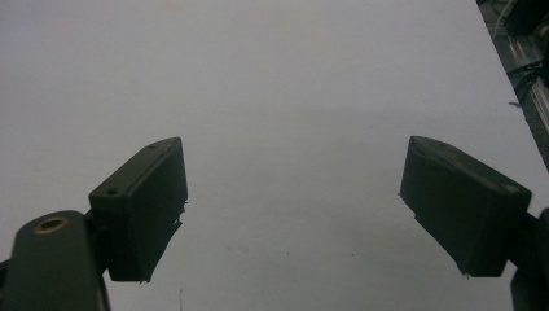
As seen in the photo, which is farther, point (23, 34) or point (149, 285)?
point (23, 34)

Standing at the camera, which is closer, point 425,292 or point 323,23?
point 425,292

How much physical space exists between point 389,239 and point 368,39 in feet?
0.460

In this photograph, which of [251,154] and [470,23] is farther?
[470,23]

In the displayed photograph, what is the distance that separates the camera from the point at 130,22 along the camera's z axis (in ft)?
0.807

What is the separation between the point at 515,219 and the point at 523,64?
123.3 cm

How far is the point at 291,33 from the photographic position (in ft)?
0.693

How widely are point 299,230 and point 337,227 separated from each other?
17 mm

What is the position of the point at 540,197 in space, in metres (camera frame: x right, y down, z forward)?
(0.118, 0.019, 0.124)

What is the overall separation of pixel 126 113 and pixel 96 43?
9.8 centimetres

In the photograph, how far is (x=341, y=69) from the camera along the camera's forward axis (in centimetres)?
18.4

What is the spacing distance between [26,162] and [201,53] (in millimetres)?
132

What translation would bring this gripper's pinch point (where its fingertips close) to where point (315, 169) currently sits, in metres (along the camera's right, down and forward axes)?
(0.012, 0.001, 0.033)

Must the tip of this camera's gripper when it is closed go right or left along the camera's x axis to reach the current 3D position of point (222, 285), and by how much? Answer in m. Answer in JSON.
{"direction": "left", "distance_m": 0.031}

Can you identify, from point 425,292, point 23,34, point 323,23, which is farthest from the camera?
point 23,34

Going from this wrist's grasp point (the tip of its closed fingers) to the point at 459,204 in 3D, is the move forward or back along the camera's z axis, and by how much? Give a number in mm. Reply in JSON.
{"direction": "back", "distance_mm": 38}

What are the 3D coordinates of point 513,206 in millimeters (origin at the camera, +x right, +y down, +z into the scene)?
(55, 12, 64)

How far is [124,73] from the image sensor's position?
208 millimetres

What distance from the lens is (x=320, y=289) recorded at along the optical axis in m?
0.115

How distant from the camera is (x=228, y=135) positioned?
6.48 inches

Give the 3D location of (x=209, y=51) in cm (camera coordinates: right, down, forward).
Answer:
(-4.9, -7.8, 21.1)

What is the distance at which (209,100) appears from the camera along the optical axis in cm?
18.2

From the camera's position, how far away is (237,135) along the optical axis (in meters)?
0.164

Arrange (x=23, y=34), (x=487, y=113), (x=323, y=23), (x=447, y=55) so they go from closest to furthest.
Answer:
(x=487, y=113), (x=447, y=55), (x=323, y=23), (x=23, y=34)

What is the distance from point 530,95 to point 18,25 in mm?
1281

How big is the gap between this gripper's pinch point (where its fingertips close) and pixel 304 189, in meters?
0.030

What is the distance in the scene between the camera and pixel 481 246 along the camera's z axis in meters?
0.069
